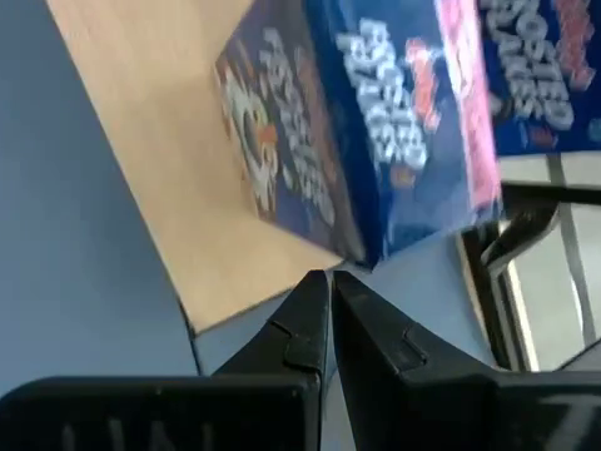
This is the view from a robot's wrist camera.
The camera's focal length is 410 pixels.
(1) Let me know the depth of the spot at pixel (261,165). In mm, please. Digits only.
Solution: 159
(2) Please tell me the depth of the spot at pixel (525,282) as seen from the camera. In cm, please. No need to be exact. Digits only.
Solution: 33
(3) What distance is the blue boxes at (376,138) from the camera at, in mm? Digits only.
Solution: 86
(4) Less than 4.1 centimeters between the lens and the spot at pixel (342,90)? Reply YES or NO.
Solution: NO.
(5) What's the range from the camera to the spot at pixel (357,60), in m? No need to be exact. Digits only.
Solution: 0.08
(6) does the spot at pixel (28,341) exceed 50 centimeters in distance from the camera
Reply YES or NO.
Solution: NO.
